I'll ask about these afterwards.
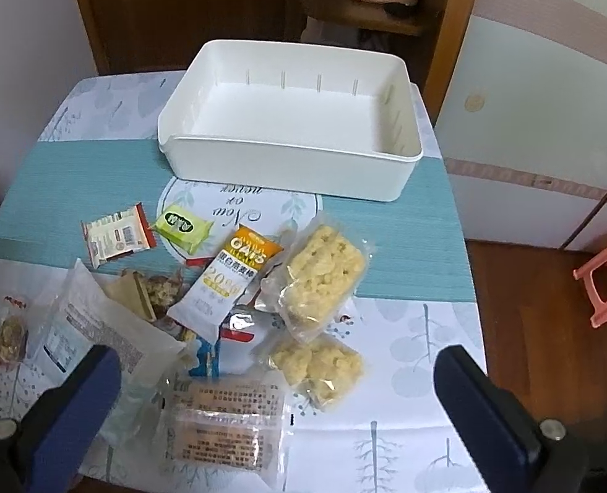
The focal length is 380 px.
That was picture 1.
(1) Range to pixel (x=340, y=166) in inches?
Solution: 16.2 inches
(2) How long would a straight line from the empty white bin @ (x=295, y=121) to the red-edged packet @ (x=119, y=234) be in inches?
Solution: 11.9 inches
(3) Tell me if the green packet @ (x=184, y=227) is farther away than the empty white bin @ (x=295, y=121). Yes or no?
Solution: No
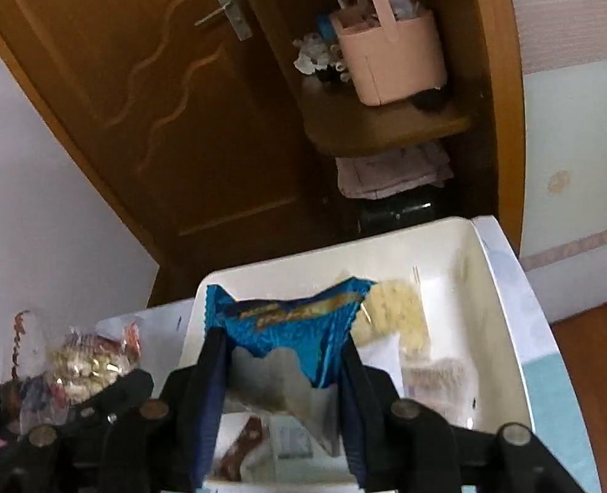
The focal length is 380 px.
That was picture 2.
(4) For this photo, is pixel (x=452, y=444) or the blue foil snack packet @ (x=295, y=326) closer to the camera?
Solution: Pixel (x=452, y=444)
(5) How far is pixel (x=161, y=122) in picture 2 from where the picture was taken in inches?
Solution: 45.1 inches
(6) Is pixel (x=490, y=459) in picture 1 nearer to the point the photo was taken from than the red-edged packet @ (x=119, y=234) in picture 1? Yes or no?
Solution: Yes
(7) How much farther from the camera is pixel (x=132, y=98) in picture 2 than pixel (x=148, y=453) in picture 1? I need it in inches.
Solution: 30.8 inches
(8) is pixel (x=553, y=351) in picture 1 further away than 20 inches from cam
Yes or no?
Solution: Yes
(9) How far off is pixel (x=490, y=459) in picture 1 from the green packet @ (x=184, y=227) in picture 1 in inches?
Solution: 15.2 inches
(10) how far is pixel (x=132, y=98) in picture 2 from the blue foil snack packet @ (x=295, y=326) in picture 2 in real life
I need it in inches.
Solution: 48.0 inches
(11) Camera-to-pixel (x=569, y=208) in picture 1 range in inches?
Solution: 41.1 inches
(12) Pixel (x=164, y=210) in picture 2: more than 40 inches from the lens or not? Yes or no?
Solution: Yes
